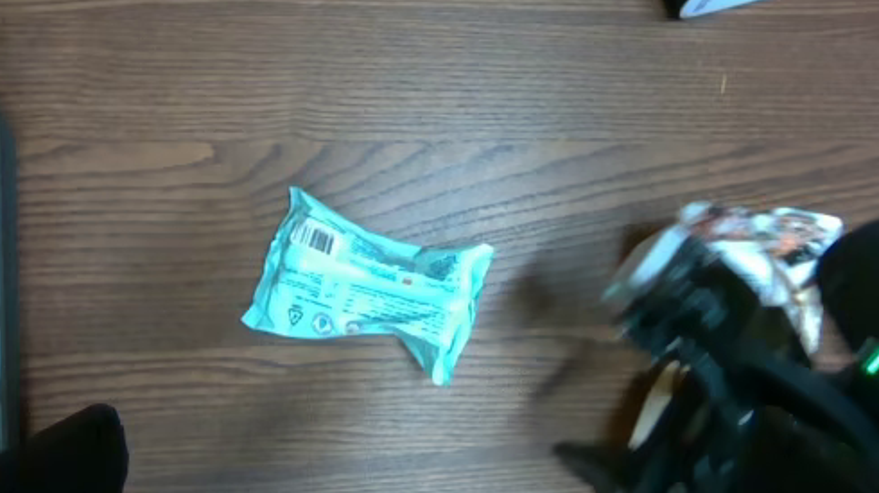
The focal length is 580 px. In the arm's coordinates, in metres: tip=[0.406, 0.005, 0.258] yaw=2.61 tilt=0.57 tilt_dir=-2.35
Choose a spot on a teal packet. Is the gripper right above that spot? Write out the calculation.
Teal packet: at (352, 284)
Going straight down, the gripper lands at: (354, 332)
Error right in the picture: about -0.002 m
Error up in the picture: about 0.027 m
Picture right, in the arm's axes = (cos(yaw), sin(yaw)) = (cos(2.61), sin(2.61)) = (-0.862, 0.507)
Picture up, in the arm's axes = (-sin(yaw), cos(yaw)) = (-0.507, -0.862)
Move = error right * picture right + error up * picture up = -0.002 * (-0.862, 0.507) + 0.027 * (-0.507, -0.862) = (-0.012, -0.024) m
Target = tip + move = (0.406, 0.005) + (-0.012, -0.024) = (0.394, -0.019) m
Distance to move = sqrt((-0.012)^2 + (-0.024)^2) = 0.027 m
Lined up (within 0.02 m)? 0.027 >= 0.02, so no
